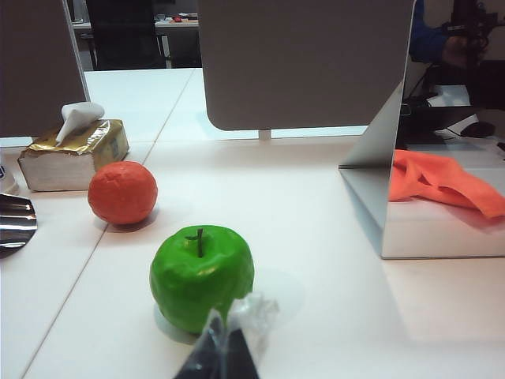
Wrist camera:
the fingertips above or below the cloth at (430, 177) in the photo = below
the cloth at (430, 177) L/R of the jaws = right
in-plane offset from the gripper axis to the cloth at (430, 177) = 6.3 in to the right, 2.6 in down
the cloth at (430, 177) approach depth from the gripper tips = 8.8 in
